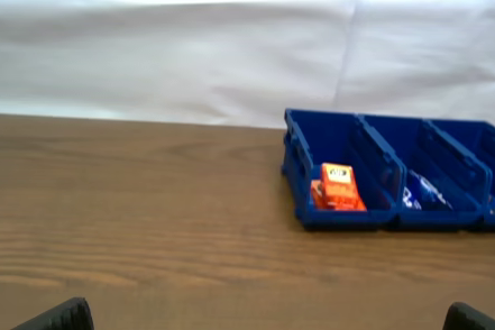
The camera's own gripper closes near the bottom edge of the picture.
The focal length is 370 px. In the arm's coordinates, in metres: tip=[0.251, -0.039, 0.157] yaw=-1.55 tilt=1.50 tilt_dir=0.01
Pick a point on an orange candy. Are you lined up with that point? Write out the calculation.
Orange candy: pixel (337, 188)
Going straight down, the gripper lands: below the picture
Error right in the picture ≈ 0.081 m
Error up in the picture ≈ 0.279 m
Picture right, in the arm's axes = (cos(yaw), sin(yaw)) = (cos(-1.55), sin(-1.55)) = (0.021, -1.000)
Picture up, in the arm's axes = (-sin(yaw), cos(yaw)) = (1.000, 0.021)
Move = error right * picture right + error up * picture up = 0.081 * (0.021, -1.000) + 0.279 * (1.000, 0.021) = (0.281, -0.075) m
New position = tip + move = (0.251, -0.039) + (0.281, -0.075) = (0.532, -0.114) m
Length of the move = sqrt(0.281^2 + (-0.075)^2) = 0.291 m
Lined up (within 0.02 m)? 0.291 >= 0.02, so no
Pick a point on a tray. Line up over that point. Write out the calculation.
Tray: pixel (359, 218)
Going straight down, the gripper lands: below the picture
Error right in the picture ≈ 0.105 m
Error up in the picture ≈ 0.253 m
Picture right, in the arm's axes = (cos(yaw), sin(yaw)) = (cos(-1.55), sin(-1.55)) = (0.021, -1.000)
Picture up, in the arm's axes = (-sin(yaw), cos(yaw)) = (1.000, 0.021)
Move = error right * picture right + error up * picture up = 0.105 * (0.021, -1.000) + 0.253 * (1.000, 0.021) = (0.255, -0.100) m
New position = tip + move = (0.251, -0.039) + (0.255, -0.100) = (0.506, -0.139) m
Length of the move = sqrt(0.255^2 + (-0.100)^2) = 0.274 m
Lined up to begin with (within 0.02 m)? 0.274 >= 0.02, so no
